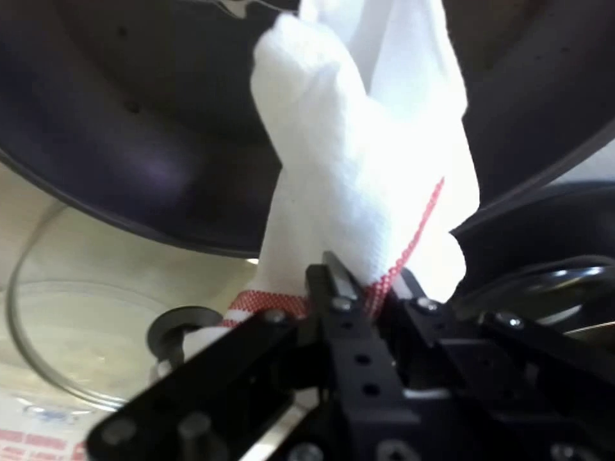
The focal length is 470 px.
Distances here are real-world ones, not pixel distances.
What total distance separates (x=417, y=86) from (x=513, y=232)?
0.592ft

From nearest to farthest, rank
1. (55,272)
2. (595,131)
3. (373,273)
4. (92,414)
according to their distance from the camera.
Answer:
(373,273) < (595,131) < (55,272) < (92,414)

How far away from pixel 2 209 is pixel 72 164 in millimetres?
114

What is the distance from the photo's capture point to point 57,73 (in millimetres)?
224

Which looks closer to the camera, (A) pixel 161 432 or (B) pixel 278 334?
(A) pixel 161 432

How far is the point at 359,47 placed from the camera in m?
0.152

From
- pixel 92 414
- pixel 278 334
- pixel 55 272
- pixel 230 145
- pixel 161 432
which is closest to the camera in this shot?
pixel 161 432

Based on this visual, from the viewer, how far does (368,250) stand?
0.462ft

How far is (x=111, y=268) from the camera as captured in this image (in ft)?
1.199

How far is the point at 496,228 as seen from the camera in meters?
0.298

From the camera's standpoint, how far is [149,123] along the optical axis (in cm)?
25.0

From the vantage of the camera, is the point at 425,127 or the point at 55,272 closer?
the point at 425,127

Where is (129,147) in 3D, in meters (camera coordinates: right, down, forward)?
(-0.098, -0.046, 0.252)

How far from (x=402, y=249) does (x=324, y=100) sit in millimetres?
50

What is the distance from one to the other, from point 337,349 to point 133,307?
349mm

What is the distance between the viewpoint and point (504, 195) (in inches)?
8.54

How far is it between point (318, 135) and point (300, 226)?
0.035 m

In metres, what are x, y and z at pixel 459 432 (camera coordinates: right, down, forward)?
(0.027, 0.037, 0.088)

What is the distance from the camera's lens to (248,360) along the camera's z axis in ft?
0.331

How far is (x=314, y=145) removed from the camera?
143 mm

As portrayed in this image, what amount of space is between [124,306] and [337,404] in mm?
364

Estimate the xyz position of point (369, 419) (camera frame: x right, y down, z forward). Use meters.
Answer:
(0.010, 0.032, 0.080)

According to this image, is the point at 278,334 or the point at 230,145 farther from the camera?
the point at 230,145
